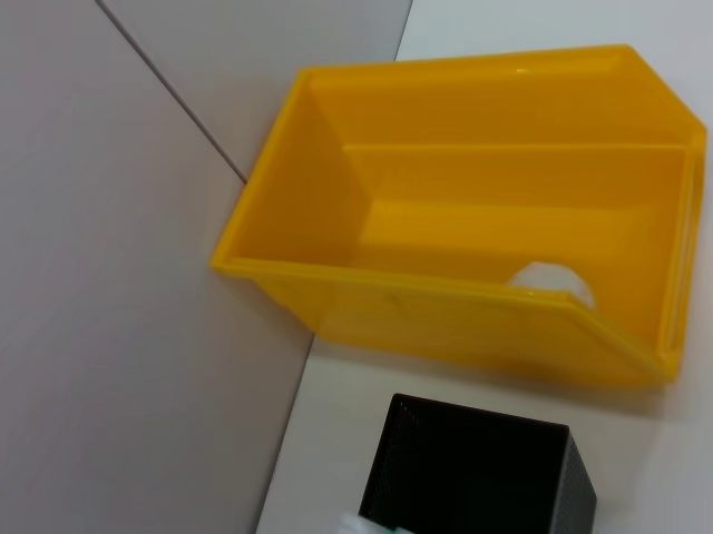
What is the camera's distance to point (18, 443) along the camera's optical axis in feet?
0.851

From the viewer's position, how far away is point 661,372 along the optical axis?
292 mm

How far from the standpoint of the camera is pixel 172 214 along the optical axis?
1.073 feet

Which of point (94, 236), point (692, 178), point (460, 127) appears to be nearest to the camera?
point (94, 236)

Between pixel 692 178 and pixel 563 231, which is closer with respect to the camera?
pixel 692 178

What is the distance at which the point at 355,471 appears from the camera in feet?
1.285

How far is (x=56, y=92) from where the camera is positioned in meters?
0.268

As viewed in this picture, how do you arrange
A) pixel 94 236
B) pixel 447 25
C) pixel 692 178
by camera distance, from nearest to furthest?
pixel 94 236, pixel 692 178, pixel 447 25

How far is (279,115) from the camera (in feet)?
1.281

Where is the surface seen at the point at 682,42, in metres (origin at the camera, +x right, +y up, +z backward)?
(0.224, 0.153, -0.460)

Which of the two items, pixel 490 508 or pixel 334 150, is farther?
pixel 334 150

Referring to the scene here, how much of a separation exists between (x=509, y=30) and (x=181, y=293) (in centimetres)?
34.7

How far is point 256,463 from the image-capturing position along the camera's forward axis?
40.0cm

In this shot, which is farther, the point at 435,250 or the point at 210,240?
the point at 435,250

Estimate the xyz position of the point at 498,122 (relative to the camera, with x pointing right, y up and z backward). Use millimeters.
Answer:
(83, 82, -377)

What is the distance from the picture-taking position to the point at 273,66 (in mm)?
401

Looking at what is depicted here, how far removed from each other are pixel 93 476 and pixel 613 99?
0.299 metres

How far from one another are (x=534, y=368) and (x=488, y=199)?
12.6 cm

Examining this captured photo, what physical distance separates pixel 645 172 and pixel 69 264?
0.964 ft

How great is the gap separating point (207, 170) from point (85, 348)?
112 mm

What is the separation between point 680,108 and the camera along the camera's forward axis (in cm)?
34.0

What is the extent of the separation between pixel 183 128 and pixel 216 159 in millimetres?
29

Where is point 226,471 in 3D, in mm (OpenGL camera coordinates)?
(-67, -111, -375)
